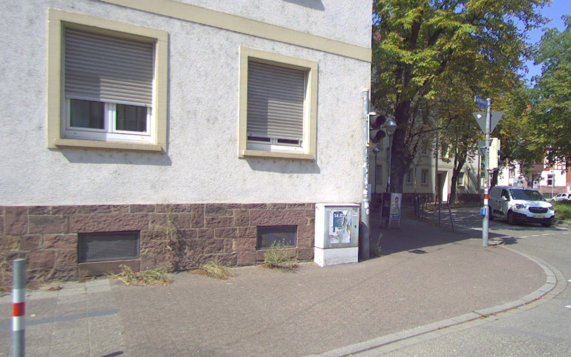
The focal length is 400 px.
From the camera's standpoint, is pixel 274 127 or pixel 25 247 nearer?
pixel 25 247

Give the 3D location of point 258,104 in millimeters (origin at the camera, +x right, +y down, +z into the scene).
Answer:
(-462, -1259, 7194)

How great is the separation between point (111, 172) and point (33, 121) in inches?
44.0

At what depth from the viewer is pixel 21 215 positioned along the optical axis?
18.0 ft

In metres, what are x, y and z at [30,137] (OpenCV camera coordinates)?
(-3.36, -0.52, 5.58)

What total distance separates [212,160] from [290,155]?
1.42 meters

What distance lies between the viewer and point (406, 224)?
586 inches

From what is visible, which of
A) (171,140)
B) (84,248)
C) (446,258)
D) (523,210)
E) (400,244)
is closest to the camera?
(84,248)

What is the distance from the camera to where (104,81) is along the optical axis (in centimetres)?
612

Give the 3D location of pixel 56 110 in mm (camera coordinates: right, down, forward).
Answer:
(-3085, -873, 5692)

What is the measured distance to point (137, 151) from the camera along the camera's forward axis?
6170 mm

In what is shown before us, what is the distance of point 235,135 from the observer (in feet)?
22.4

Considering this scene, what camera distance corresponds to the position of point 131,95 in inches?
247

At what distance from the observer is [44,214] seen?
18.4ft

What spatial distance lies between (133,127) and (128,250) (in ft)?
6.11

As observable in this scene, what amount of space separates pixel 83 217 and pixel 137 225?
0.72 metres

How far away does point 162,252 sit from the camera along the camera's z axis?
623 cm

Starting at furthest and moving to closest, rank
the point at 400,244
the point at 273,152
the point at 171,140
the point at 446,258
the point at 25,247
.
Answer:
the point at 400,244, the point at 446,258, the point at 273,152, the point at 171,140, the point at 25,247

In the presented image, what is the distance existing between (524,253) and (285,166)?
6.81 m

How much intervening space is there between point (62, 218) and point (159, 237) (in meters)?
1.29

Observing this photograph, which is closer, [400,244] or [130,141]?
[130,141]

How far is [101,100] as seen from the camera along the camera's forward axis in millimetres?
6319

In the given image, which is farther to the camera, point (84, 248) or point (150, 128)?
point (150, 128)
